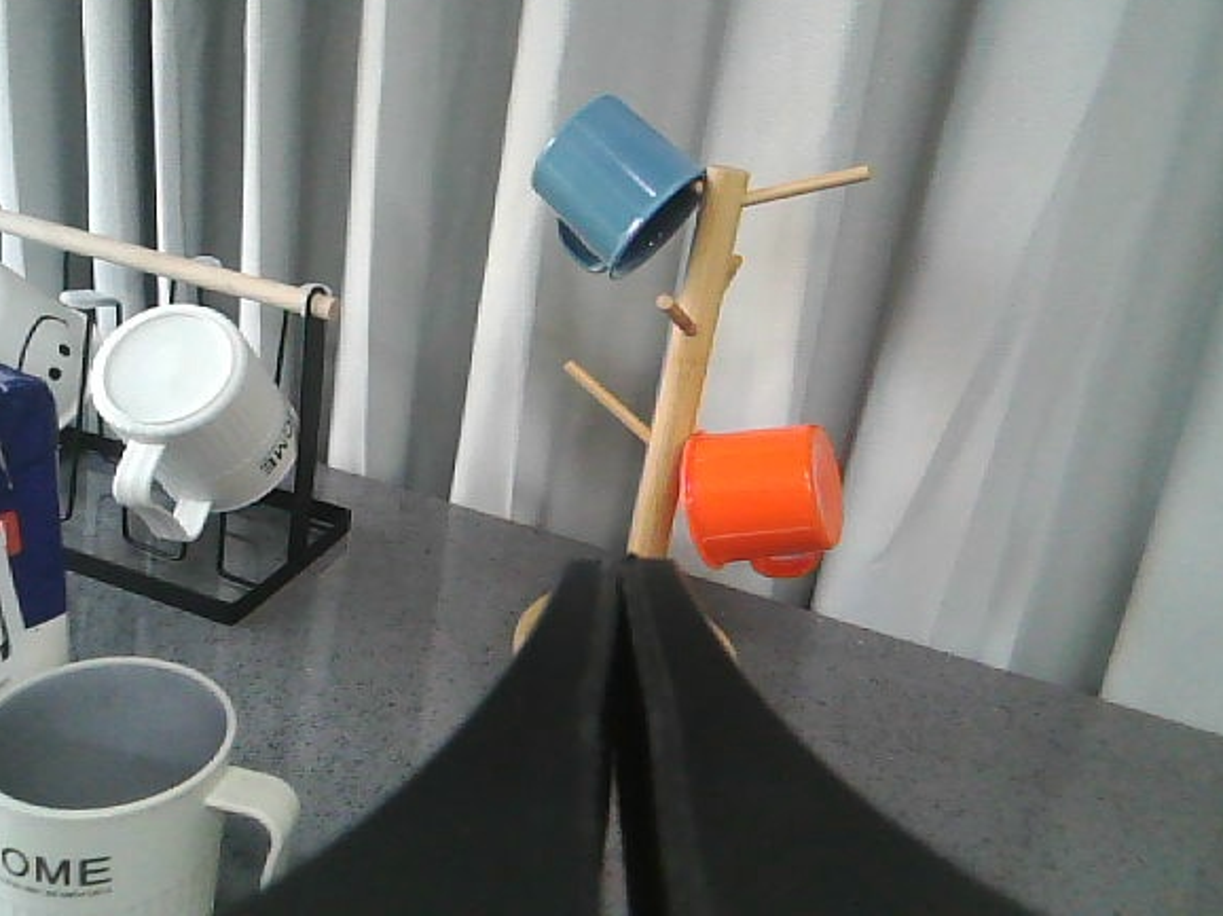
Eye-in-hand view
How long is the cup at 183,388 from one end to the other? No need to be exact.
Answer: Roughly 115mm.
